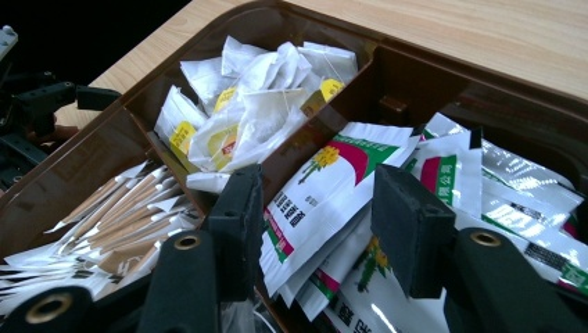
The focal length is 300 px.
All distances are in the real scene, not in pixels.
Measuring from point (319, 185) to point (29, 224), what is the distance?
203 mm

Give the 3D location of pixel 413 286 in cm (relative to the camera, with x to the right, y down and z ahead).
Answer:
(2.9, 2.9, 7.2)

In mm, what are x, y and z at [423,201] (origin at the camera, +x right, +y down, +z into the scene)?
(31, 9, 72)

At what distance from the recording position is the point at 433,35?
227 mm

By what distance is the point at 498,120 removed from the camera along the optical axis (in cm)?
13.0

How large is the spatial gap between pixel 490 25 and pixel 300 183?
186mm

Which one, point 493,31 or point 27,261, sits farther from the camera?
point 493,31

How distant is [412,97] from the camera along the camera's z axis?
0.16m

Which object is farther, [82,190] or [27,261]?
[82,190]

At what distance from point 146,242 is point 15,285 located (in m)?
0.10

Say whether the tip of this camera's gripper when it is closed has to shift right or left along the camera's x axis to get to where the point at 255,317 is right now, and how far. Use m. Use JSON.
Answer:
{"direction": "left", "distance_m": 0.022}

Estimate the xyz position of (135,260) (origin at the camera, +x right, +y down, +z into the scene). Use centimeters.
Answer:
(-7.7, 4.6, 14.6)

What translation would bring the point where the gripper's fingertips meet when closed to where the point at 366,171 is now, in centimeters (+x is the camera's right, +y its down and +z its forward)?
(2.3, -0.4, 1.7)

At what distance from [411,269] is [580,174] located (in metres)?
0.10

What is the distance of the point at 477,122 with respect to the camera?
0.14 metres

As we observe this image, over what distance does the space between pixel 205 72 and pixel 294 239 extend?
15.1 centimetres

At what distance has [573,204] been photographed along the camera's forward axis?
11.1 cm

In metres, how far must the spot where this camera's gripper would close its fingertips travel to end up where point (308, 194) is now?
0.03

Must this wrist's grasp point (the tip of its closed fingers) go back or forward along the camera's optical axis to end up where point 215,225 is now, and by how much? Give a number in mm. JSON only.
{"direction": "back", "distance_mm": 42}

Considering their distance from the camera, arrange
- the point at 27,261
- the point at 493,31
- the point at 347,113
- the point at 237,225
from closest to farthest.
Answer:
the point at 237,225
the point at 347,113
the point at 27,261
the point at 493,31

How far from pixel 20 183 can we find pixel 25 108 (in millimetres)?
100

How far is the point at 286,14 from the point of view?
0.20m

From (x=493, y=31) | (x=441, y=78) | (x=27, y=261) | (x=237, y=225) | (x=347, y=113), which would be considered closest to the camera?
(x=237, y=225)

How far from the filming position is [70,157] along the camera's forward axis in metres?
0.20

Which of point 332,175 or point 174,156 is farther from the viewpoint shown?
point 174,156

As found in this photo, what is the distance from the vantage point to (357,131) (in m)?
0.16

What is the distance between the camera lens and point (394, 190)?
0.264 feet
